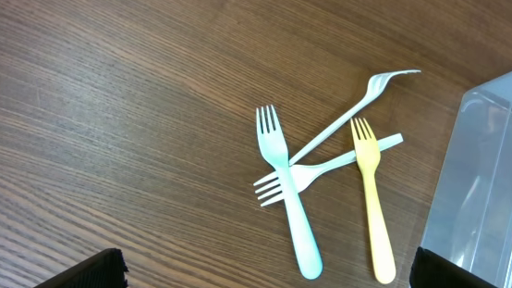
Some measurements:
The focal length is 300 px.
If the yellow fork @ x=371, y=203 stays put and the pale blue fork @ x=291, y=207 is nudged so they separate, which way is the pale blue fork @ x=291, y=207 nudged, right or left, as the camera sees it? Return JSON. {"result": "left"}
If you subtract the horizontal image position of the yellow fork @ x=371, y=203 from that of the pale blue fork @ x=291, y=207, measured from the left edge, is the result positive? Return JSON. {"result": "no"}
